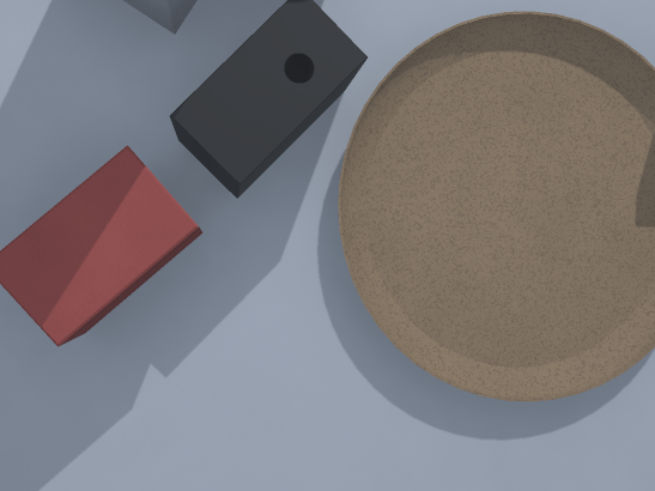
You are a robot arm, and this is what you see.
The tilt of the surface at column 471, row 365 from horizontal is 26 deg.
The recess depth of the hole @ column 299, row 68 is 2 cm.
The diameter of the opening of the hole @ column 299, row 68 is 1 cm.
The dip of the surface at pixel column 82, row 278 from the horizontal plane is 0 deg.
